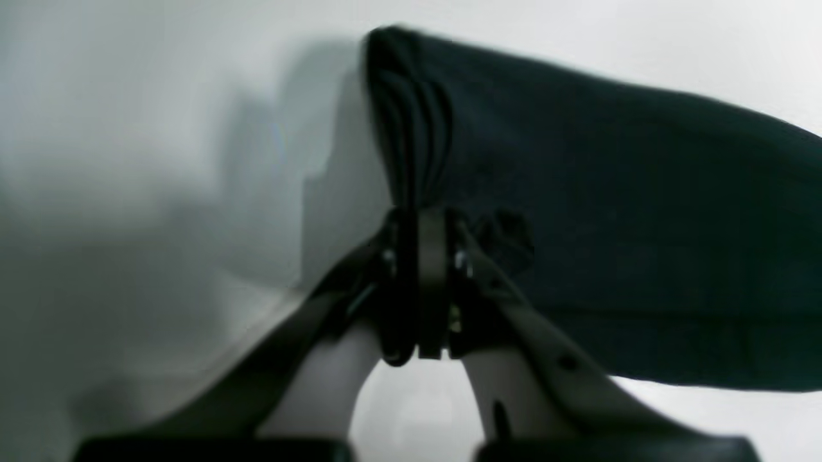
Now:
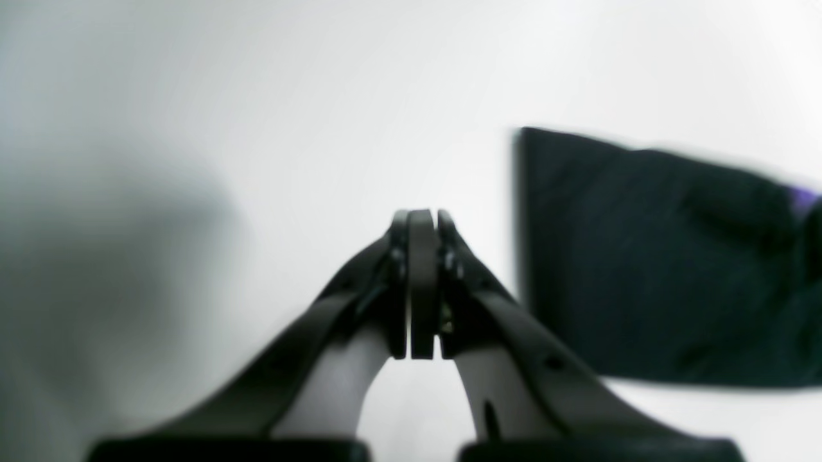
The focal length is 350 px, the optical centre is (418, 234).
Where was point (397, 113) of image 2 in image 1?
hidden
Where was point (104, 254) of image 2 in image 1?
[255, 242]
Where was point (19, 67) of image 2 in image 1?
[149, 39]
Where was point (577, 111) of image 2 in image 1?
[743, 81]
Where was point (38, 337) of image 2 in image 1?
[194, 332]
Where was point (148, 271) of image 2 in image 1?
[302, 260]
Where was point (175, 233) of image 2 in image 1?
[326, 219]
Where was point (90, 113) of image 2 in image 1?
[228, 88]
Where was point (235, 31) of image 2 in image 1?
out of view
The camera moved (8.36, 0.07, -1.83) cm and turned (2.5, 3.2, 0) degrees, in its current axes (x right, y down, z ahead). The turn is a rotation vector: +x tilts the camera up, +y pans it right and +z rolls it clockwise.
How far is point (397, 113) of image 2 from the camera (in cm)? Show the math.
Match in image 1: hidden, so can't triangulate
Estimated depth ≈ 24.3 cm
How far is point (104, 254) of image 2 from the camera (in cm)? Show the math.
Match in image 1: (255, 242)
Lens distortion: small
Without the rotation = (255, 242) rotated by (-2.5, -3.2, 0) degrees = (230, 258)
Shift in x = 230 − 104 = 126 px
Pixels from centre = 230 − 418 = -188 px
Depth = (focal length × move right − pixels from centre × move ahead) / shift = (350 × 8.36 − (-188) × (-1.83)) / 126 = (2926 − 344.04) / 126 = 2581.96 / 126 = 20.5 cm
